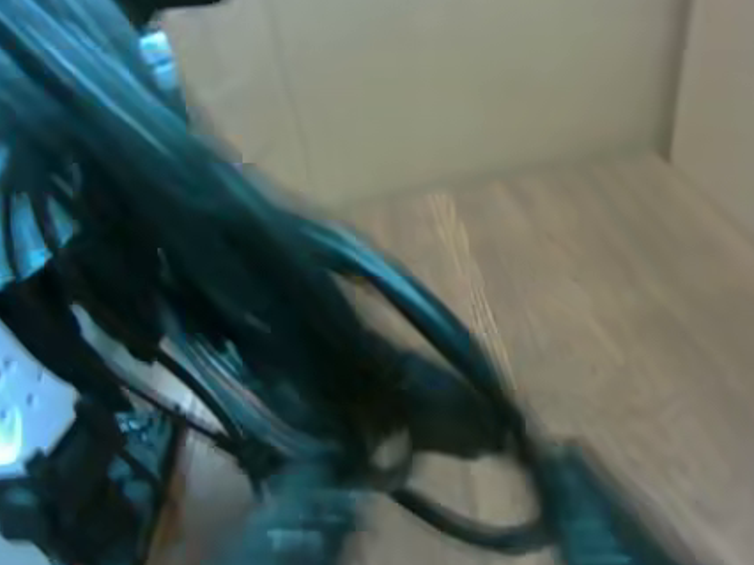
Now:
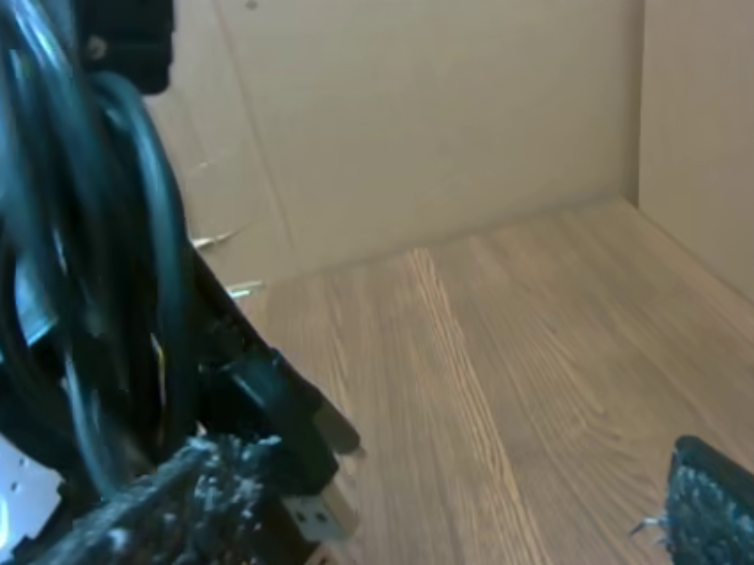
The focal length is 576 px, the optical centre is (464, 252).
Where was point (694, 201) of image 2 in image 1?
[733, 157]
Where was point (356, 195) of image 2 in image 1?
[381, 129]
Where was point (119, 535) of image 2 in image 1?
on the gripper
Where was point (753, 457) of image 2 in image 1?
out of view
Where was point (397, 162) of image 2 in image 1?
[425, 97]
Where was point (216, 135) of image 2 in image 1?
[240, 55]
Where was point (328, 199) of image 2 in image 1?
[351, 131]
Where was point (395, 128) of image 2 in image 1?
[426, 61]
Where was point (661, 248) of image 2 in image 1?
[691, 206]
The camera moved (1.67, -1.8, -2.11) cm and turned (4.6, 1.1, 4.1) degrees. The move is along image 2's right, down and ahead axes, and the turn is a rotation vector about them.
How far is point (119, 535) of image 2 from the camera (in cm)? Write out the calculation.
Same point in image 1: it moves with the camera, so can't triangulate
Depth ≈ 6.2 cm
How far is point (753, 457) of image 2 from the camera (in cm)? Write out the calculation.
Same point in image 1: out of view, so can't triangulate
Depth ≈ 56.4 cm
